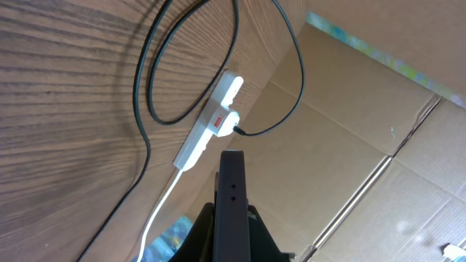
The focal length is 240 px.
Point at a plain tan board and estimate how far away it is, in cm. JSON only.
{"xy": [358, 92], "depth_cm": 70.3}
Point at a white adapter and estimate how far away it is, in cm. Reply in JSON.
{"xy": [217, 120], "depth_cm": 40.1}
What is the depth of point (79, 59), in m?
0.164
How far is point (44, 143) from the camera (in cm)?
17.9
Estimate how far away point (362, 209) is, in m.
0.727
